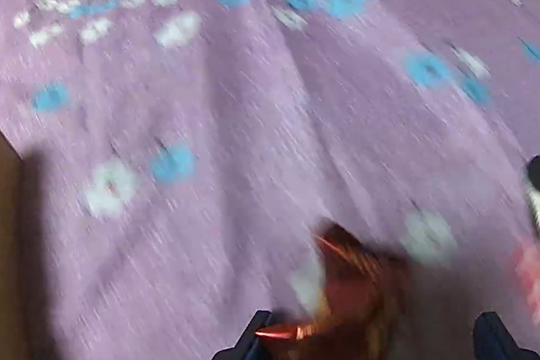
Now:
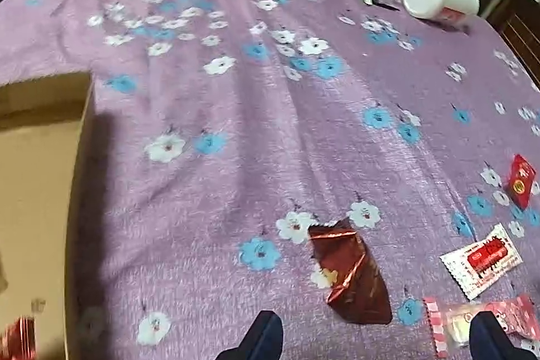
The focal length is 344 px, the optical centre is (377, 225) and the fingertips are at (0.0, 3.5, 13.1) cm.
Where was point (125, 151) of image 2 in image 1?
[60, 208]
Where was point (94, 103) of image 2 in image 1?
[11, 145]
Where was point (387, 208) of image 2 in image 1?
[461, 220]
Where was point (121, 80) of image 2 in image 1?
[48, 92]
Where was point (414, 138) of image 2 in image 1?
[481, 96]
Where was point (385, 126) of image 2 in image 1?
[443, 82]
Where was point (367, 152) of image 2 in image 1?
[424, 131]
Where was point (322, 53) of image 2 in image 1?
out of view
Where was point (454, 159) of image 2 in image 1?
[535, 121]
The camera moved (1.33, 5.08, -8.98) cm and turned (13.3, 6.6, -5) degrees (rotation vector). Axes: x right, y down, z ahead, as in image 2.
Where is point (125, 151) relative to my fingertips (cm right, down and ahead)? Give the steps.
Match in image 1: (60, 208)
Lens distortion: too large to triangulate
Depth by eye ≈ 17.7 cm
Right of the camera ≈ -16.5 cm
Down from the camera ≈ -4.9 cm
From the fingertips = (right, down, depth) − fingertips = (-16.5, -4.9, 17.7) − (0.0, 3.5, 13.1) = (-16.5, -8.4, 4.6) cm
Would the fingertips close on that exact spot? no
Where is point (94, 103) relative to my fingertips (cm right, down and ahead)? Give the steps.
Match in image 1: (11, 145)
Lens distortion: too large to triangulate
Depth by eye ≈ 16.1 cm
Right of the camera ≈ -19.0 cm
Down from the camera ≈ -8.2 cm
From the fingertips = (right, down, depth) − fingertips = (-19.0, -8.2, 16.1) − (0.0, 3.5, 13.1) = (-19.0, -11.7, 3.0) cm
Would the fingertips close on that exact spot? no
